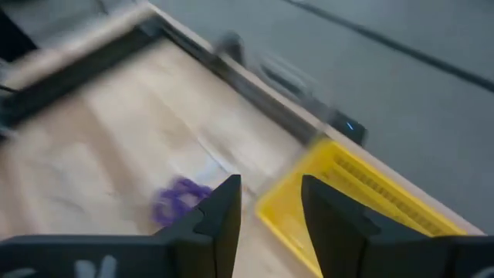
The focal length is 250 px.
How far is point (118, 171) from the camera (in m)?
0.343
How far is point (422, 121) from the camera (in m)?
1.318
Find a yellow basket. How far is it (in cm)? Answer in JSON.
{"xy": [328, 162], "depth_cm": 28.4}
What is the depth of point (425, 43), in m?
1.625
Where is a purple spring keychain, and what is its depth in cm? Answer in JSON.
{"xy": [175, 201], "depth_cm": 29.0}
